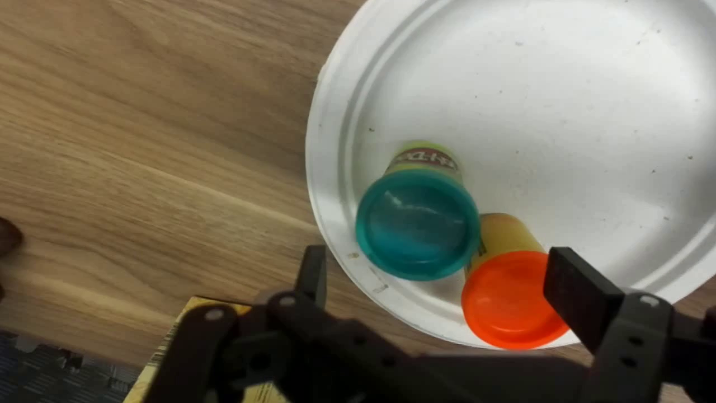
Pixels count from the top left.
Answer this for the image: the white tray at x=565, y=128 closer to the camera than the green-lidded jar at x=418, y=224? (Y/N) N
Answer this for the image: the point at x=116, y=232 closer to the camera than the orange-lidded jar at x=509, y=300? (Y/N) N
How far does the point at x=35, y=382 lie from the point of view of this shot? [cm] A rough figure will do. 46 centimeters.
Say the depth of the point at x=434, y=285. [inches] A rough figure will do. About 9 inches from the camera.
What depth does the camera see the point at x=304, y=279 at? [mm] Roughly 129 millimeters.
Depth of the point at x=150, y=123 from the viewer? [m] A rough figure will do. About 0.22 meters from the camera.
